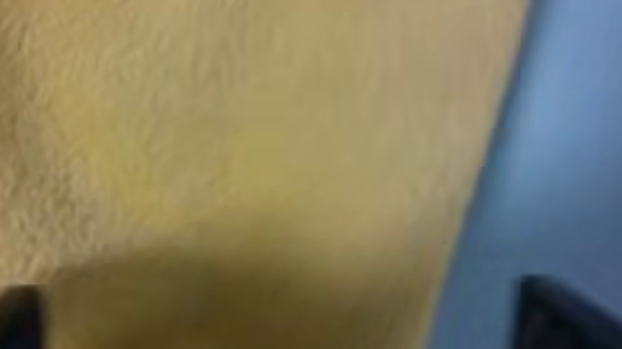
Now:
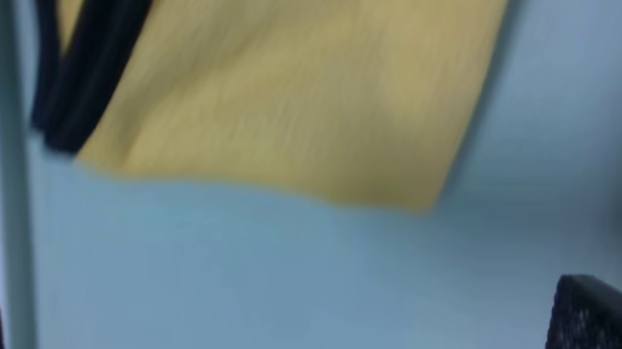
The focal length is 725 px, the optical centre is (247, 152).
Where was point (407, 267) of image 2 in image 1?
out of view
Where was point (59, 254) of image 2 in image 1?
out of view
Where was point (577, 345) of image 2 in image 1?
on the gripper
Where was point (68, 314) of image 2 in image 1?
out of view
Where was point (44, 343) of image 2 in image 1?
out of view
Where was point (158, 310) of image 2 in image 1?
out of view
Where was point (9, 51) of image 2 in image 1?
out of view
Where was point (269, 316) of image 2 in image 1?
out of view
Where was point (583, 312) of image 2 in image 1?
on the gripper
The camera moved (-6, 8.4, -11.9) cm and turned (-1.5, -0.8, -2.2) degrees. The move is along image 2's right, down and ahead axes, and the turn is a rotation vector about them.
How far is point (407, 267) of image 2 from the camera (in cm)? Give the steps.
Match in image 1: out of view, so can't triangulate
Estimated depth ≈ 31.1 cm
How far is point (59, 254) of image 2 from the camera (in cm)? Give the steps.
Match in image 1: out of view, so can't triangulate
Estimated depth ≈ 29.6 cm
